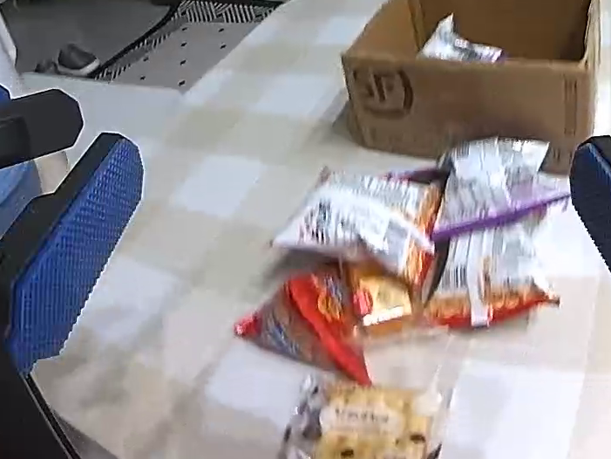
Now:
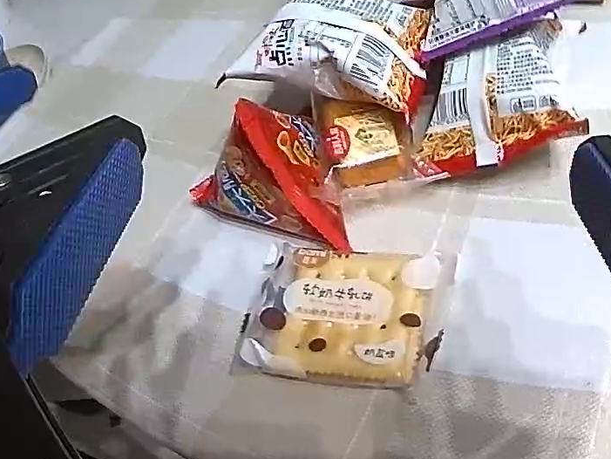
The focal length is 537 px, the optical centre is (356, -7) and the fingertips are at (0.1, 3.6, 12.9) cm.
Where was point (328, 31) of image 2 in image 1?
[359, 218]
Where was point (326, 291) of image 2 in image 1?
[353, 414]
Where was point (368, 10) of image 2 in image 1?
[390, 195]
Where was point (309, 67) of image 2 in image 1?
[343, 246]
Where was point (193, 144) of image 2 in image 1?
[231, 281]
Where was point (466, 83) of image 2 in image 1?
[467, 261]
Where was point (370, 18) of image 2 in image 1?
[392, 204]
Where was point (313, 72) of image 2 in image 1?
[346, 250]
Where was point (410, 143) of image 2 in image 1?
[420, 302]
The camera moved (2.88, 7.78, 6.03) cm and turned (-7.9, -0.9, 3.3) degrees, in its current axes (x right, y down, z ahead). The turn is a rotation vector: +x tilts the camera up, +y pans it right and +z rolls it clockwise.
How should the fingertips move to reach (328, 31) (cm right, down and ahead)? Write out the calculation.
Same point in image 1: (359, 218)
Lens distortion: too large to triangulate
Depth by eye ~ 28.3 cm
Right of the camera = (x - centre x) * depth / focal length = (328 - 356) * 28.3 / 537 = -1.5 cm
Down from the camera = (y - centre y) * depth / focal length = (31 - (-7)) * 28.3 / 537 = 2.0 cm
From the fingertips = (right, down, depth) - fingertips = (-1.5, 2.0, 28.3) - (0.1, 3.6, 12.9) = (-1.6, -1.6, 15.4) cm
Is that point where the fingertips would close? no
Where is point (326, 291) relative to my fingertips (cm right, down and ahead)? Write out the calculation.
Same point in image 1: (353, 414)
Lens distortion: too large to triangulate
Depth by eye ~ 22.4 cm
Right of the camera ~ -1.4 cm
Down from the camera ~ 14.0 cm
From the fingertips = (right, down, depth) - fingertips = (-1.4, 14.0, 22.4) - (0.1, 3.6, 12.9) = (-1.5, 10.4, 9.5) cm
Is that point where the fingertips would close? no
